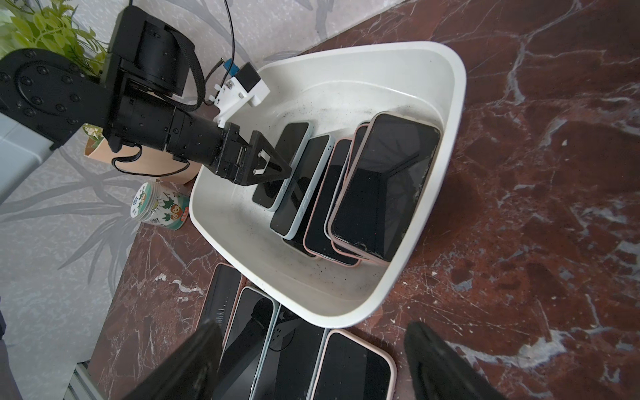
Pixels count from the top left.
(1) Relative to the TCP, is the top phone at (376, 203) off to the right?
Solution: Yes
(2) Tell me the distance from the camera to the top phone at (376, 203).
Solution: About 240 millimeters
